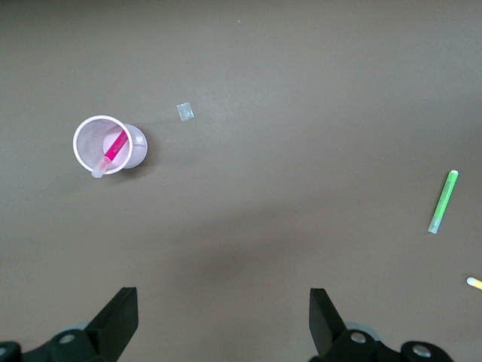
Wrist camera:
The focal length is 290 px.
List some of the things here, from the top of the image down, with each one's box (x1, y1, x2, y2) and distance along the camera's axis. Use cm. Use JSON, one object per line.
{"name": "clear tape piece", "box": [177, 103, 194, 121], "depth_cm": 53.8}
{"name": "white plastic cup", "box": [73, 115, 148, 174], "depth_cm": 48.9}
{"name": "pink marker", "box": [92, 130, 128, 178], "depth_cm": 46.2}
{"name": "green marker", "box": [428, 170, 459, 234], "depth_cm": 57.0}

